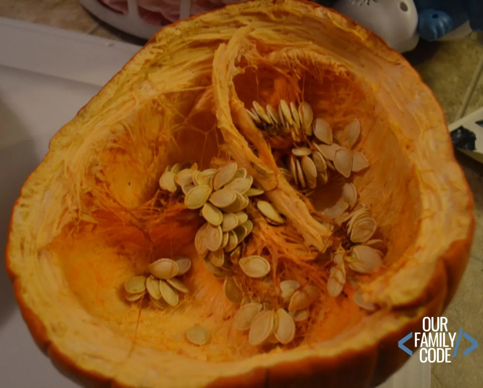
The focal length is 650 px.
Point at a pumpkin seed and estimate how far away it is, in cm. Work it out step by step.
Position in the image: (261, 327)
Opposite edges: (252, 345), (270, 310)
Span in the image = sqrt((270 - 252)**2 + (345 - 310)**2) = 39 px
True span ~ 1.9 cm
Distance = focal length * true span / span in the image = 650 * 1.9 / 39 = 31.7 cm
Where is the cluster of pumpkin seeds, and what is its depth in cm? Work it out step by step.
Position in the image: (160, 282)
Opposite edges: (126, 298), (191, 266)
Span in the image = sqrt((191 - 126)**2 + (298 - 266)**2) = 72 px
True span ~ 3.8 cm
Distance = focal length * true span / span in the image = 650 * 3.8 / 72 = 34.3 cm
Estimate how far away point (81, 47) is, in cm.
45.2
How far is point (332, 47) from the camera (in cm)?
35.2
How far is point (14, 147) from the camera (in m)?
0.412
